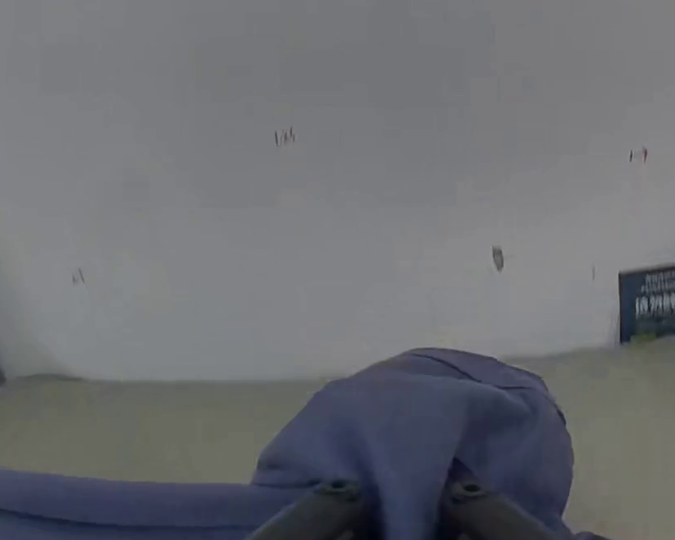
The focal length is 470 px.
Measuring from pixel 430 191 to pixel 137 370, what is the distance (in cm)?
86.2

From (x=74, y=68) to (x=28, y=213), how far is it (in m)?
0.415

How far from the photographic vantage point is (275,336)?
0.964 metres

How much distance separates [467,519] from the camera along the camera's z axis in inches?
3.08

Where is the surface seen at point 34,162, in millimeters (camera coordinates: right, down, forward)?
(-768, -256, 1003)

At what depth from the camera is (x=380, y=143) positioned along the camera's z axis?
76.6cm

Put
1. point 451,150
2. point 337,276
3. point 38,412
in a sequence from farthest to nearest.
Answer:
point 38,412 > point 337,276 > point 451,150

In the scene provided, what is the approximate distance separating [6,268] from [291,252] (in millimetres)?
951

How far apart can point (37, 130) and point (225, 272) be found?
612mm

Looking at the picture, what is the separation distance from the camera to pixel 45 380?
3.933ft

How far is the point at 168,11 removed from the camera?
77.8 centimetres

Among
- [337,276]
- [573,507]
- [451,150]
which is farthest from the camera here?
[337,276]

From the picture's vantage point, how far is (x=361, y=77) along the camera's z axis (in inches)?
28.90

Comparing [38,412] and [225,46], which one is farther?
[38,412]

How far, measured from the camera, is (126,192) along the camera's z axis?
0.946 m

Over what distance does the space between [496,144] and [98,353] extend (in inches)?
43.36

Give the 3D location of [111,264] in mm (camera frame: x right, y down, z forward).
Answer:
(-537, -11, 1031)

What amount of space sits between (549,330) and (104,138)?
3.253ft

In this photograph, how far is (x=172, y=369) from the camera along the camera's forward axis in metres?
1.088

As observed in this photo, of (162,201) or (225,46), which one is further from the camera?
(162,201)

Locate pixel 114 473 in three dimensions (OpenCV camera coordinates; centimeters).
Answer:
(-40.7, 35.6, 72.8)

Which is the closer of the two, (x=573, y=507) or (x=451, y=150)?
(x=573, y=507)

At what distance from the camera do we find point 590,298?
0.758 m
